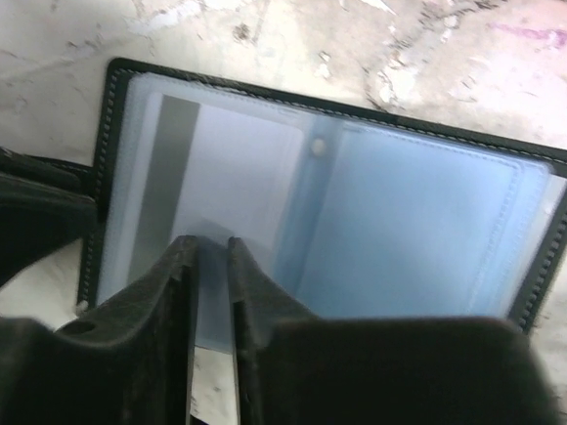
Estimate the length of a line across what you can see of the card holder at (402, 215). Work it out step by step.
Physical span ≈ 16.9 cm
Edge pixels: (95, 180), (561, 253)
Span in pixels = √((561 − 95)² + (253 − 180)²) = 472 px
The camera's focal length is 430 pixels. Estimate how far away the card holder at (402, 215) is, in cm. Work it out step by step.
Depth = focal length × physical span / span in pixels = 430 × 16.9 / 472 = 15.4 cm
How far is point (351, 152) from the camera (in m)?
0.144
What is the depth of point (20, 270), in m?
0.133
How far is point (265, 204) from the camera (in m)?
0.150
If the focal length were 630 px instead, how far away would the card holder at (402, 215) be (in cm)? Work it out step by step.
Depth = focal length × physical span / span in pixels = 630 × 16.9 / 472 = 22.6 cm
